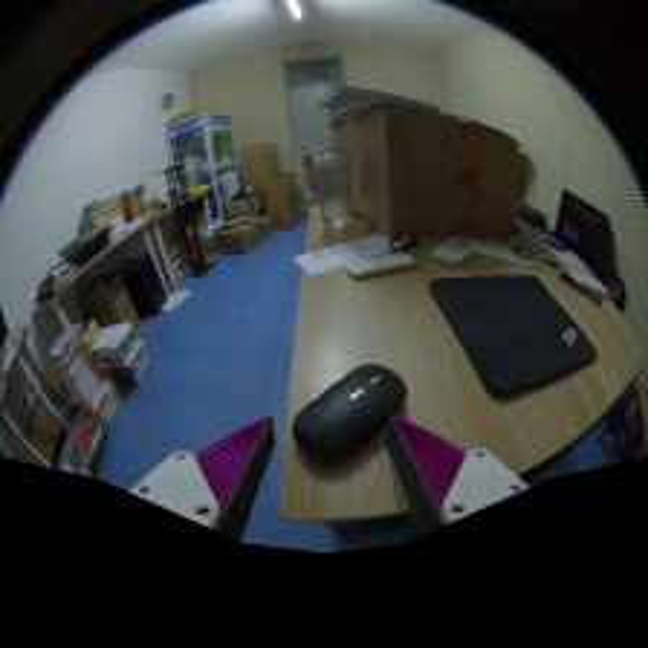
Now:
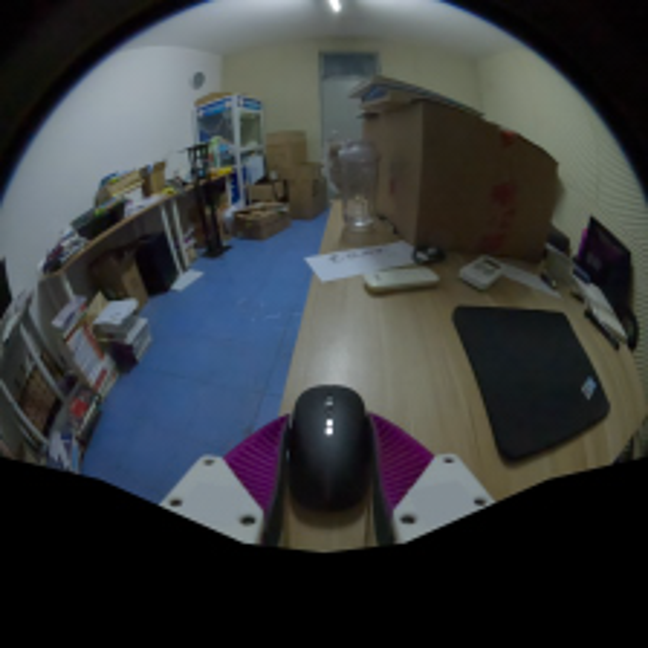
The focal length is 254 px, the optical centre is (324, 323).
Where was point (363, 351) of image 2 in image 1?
[354, 324]
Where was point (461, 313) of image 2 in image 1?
[436, 285]
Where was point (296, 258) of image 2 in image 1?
[280, 268]
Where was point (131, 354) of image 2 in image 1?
[131, 376]
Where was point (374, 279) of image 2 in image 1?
[357, 266]
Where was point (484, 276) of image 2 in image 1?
[456, 254]
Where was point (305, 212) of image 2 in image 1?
[283, 223]
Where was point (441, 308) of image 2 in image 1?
[418, 283]
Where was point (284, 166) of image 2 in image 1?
[259, 179]
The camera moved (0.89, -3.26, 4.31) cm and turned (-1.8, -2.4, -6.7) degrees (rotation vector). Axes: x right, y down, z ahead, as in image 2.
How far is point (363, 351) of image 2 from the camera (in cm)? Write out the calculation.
Same point in image 1: (354, 324)
Lens distortion: small
Corrected for the turn = (354, 324) rotated by (1.8, 2.4, 6.7) degrees = (365, 320)
Shift in y = 320 − 351 = -31 px
Pixels from centre = 320 − 323 = -3 px
Depth = (focal length × move down − pixels from centre × move ahead) / shift = (254 × (-3.26) − (-3) × 4.31) / (-31) = (-828.04 − (-12.93)) / (-31) = -815.11 / (-31) = 26.3 cm
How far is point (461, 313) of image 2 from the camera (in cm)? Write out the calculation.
Same point in image 1: (436, 285)
Lens distortion: too large to triangulate
Depth ≈ 29.1 cm
